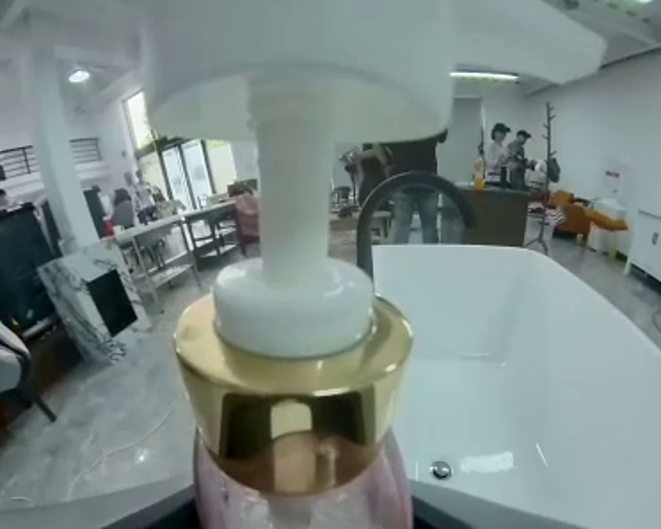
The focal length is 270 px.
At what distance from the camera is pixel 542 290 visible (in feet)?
3.012

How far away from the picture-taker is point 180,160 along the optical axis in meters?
6.050

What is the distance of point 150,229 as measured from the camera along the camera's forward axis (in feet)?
7.117

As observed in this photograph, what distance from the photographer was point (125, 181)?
248.12 inches

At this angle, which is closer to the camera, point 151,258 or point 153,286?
point 153,286

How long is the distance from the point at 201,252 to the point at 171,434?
9.399 feet

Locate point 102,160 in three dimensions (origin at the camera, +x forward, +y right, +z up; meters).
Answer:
(6.121, -6.222, 3.352)

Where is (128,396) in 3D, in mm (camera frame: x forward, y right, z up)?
(1134, -1147, -699)

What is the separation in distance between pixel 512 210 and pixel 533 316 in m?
1.227

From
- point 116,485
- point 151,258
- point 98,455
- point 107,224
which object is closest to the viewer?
point 116,485

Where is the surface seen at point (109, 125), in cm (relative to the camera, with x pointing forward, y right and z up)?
(590.5, -580.2, 424.9)

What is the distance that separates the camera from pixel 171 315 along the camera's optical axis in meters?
2.117

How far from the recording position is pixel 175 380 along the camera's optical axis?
1280 millimetres

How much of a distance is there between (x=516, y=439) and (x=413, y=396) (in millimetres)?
392

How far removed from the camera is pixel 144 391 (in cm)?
118.1

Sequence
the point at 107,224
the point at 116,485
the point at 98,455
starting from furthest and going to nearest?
the point at 107,224 → the point at 98,455 → the point at 116,485

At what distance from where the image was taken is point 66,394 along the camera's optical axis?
3.620 ft

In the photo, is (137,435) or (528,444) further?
(137,435)

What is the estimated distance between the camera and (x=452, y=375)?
3.252ft

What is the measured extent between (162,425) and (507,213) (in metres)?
2.556

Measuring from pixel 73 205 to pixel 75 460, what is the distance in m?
1.874

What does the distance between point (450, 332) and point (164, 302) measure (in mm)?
2577

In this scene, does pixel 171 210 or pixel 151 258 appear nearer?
pixel 151 258
